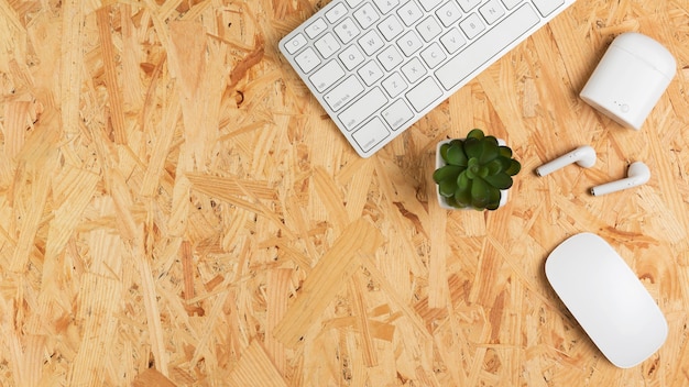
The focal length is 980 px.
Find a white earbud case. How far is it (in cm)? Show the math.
Pixel: (630, 79)
Endpoints: (604, 113), (657, 42)
Span in pixels = sqrt((657 - 604)**2 + (113 - 42)**2) = 89 px
Actual span ~ 6.6 cm
Distance = focal length * actual span / span in pixels = 980 * 6.6 / 89 = 72.7 cm
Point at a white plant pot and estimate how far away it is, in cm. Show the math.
Pixel: (438, 189)
Endpoints: (436, 164), (504, 205)
Span in pixels = sqrt((504 - 436)**2 + (205 - 164)**2) = 79 px
Actual span ~ 5.8 cm
Distance = focal length * actual span / span in pixels = 980 * 5.8 / 79 = 71.9 cm
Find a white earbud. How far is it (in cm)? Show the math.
Pixel: (569, 158)
Endpoints: (536, 170), (594, 152)
Span in pixels = sqrt((594 - 536)**2 + (170 - 152)**2) = 61 px
Actual span ~ 4.6 cm
Distance = focal length * actual span / span in pixels = 980 * 4.6 / 61 = 73.9 cm
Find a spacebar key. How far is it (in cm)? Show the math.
Pixel: (487, 46)
Endpoints: (440, 83), (534, 11)
Span in pixels = sqrt((534 - 440)**2 + (83 - 11)**2) = 118 px
Actual span ~ 9.0 cm
Distance = focal length * actual span / span in pixels = 980 * 9.0 / 118 = 74.7 cm
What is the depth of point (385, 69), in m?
0.747
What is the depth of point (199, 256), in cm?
74.9
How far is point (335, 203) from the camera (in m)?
0.752
